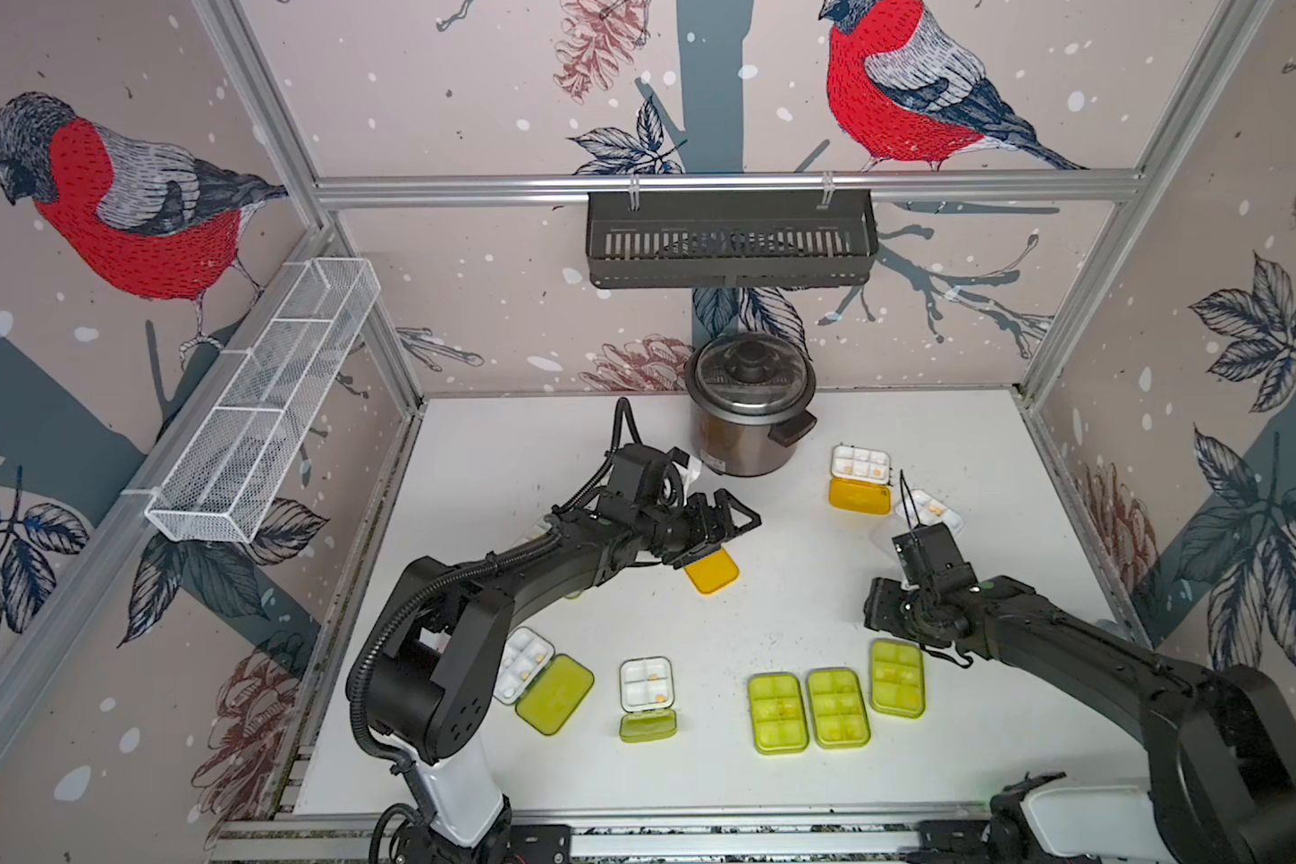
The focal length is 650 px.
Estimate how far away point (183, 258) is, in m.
0.744
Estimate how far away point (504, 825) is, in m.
0.677
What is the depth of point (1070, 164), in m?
0.948
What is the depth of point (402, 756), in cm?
50.8
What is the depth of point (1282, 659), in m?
0.714
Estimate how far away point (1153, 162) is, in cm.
90.7
